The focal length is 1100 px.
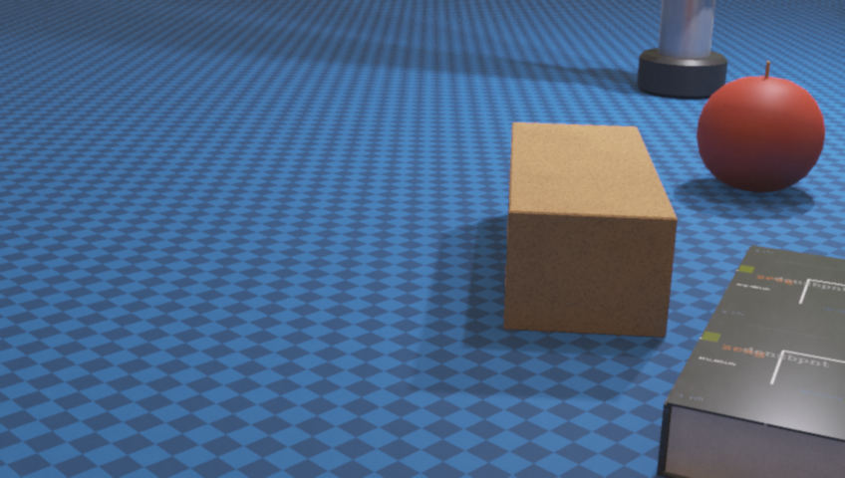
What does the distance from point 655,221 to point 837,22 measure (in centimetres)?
116.8

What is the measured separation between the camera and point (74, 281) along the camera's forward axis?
53.3 centimetres

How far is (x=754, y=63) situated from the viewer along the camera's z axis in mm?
1168

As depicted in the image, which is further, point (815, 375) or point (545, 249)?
point (545, 249)

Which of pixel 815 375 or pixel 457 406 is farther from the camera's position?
pixel 457 406

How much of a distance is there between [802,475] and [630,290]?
137 mm

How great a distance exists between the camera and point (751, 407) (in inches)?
14.19

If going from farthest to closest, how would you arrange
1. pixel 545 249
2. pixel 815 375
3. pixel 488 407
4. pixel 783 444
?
pixel 545 249 → pixel 488 407 → pixel 815 375 → pixel 783 444

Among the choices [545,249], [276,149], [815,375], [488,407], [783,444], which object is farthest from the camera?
[276,149]

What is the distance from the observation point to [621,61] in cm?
116.4

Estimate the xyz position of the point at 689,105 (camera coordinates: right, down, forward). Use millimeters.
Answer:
(232, -117, 955)

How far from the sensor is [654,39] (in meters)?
1.317

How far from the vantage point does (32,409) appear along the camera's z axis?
1.340 ft

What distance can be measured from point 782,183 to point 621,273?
0.252 metres

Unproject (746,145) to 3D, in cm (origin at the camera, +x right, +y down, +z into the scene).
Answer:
(19.7, -5.7, 66.4)

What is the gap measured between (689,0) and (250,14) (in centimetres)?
68.8

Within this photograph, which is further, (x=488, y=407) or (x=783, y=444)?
(x=488, y=407)

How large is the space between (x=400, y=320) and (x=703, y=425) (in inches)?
6.68

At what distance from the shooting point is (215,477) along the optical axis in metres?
0.366

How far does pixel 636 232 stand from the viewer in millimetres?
466

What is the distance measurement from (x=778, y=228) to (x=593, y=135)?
4.97 inches

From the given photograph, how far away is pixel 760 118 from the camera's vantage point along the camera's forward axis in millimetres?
660

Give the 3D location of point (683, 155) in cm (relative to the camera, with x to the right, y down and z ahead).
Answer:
(18.7, -6.0, 78.6)
